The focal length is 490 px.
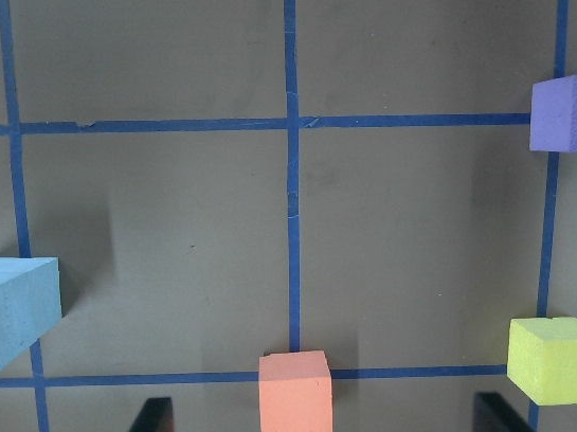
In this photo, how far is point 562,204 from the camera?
17.91 inches

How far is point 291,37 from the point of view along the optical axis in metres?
0.428

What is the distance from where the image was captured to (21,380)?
464 millimetres

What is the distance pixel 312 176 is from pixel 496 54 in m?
0.191

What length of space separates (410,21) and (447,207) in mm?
166

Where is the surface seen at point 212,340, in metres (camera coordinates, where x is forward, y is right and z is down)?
(0.463, -0.072, 0.118)

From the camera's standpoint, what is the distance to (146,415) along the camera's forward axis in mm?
131

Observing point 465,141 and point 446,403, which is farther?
point 446,403

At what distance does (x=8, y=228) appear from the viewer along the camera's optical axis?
444mm

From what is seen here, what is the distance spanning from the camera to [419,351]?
471mm

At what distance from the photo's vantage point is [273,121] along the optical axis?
0.437 meters

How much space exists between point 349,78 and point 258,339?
0.828ft

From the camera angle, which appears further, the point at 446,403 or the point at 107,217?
the point at 446,403

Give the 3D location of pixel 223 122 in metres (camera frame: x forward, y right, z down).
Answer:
(0.436, -0.057, -0.083)

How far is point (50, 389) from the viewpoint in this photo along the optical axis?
0.465 metres

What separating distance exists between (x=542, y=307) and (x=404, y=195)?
0.569ft

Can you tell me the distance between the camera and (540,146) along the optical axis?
427 mm

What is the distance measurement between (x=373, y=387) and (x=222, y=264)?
0.618 ft

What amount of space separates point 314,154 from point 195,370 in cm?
23.3

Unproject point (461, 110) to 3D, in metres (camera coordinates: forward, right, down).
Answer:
(0.440, 0.153, -0.093)

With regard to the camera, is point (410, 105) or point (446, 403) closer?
point (410, 105)
